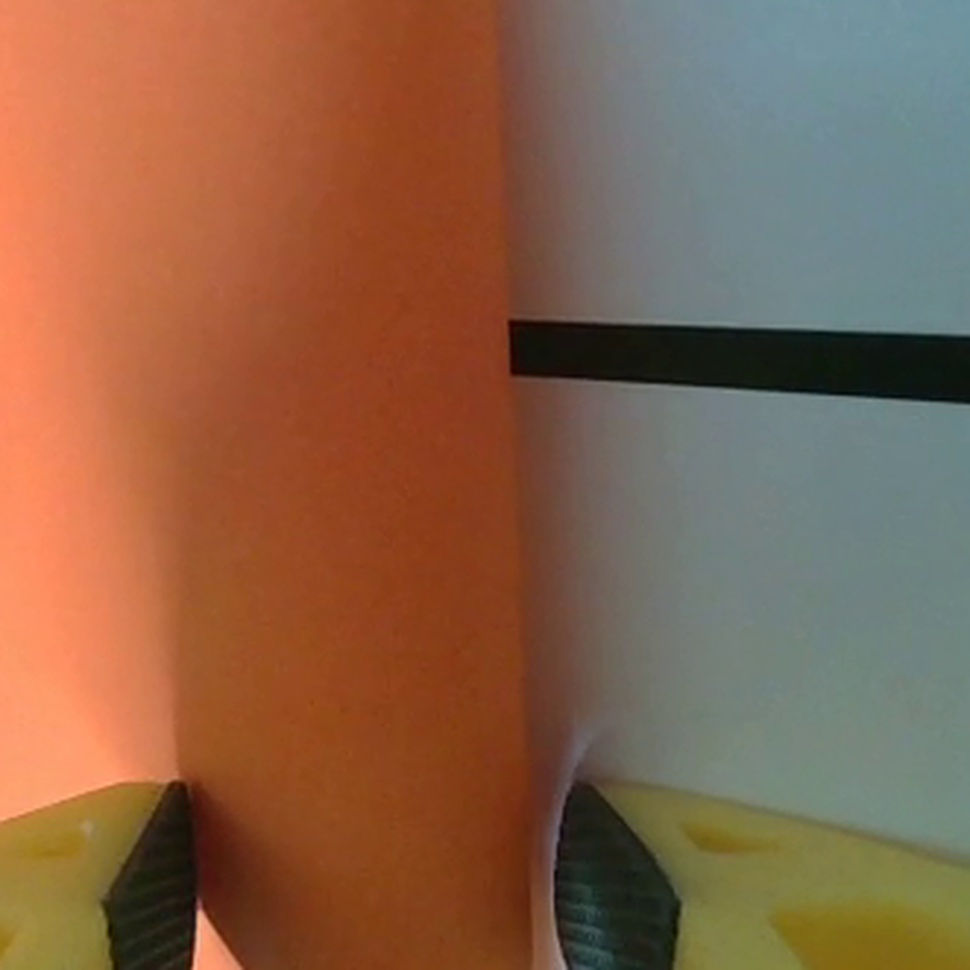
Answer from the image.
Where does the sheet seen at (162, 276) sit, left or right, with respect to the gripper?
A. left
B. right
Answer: A.
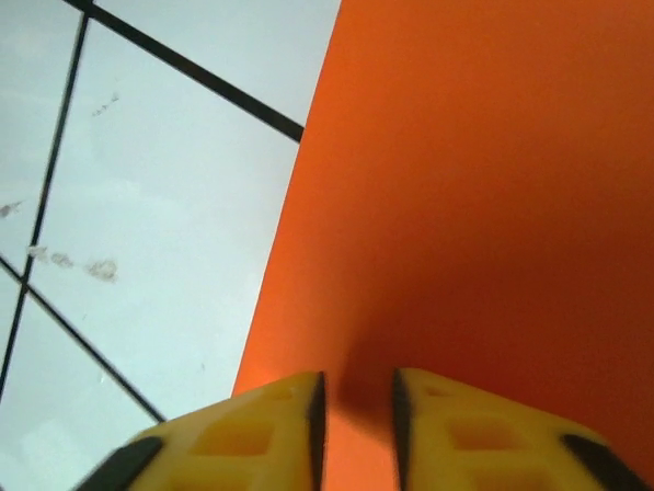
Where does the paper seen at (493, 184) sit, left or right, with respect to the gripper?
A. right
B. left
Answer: A.
